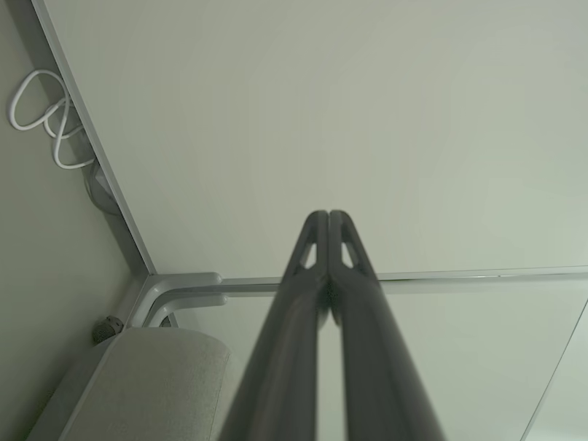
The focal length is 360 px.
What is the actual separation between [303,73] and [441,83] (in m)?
0.248

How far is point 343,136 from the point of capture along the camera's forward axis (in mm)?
673

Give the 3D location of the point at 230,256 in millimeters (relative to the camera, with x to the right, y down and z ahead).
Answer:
(-146, 83, 875)

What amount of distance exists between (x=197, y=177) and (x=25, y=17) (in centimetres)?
40.5

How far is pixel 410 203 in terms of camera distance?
0.746 metres

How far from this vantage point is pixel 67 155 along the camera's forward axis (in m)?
0.751

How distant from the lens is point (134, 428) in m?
0.594

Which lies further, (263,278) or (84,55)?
(263,278)

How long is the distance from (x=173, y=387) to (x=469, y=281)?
68.5 centimetres

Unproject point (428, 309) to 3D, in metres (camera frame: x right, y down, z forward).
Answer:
(0.358, 0.237, 0.924)

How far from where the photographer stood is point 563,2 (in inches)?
19.61

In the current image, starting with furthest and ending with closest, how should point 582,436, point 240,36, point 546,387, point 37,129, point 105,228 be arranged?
point 582,436
point 546,387
point 105,228
point 37,129
point 240,36

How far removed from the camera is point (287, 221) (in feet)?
2.631

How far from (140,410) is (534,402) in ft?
4.004

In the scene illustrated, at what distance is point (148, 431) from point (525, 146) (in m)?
0.828

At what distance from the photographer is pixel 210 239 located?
0.849 m

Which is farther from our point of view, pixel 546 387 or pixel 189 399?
pixel 546 387

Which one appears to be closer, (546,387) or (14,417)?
(14,417)

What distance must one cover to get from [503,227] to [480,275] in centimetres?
15.0

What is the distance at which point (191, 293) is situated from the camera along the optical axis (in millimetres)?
958

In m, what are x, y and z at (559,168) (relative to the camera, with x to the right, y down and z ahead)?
(0.547, -0.105, 0.662)

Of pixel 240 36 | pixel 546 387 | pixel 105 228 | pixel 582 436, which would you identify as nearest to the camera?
pixel 240 36

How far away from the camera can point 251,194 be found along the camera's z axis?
30.25 inches
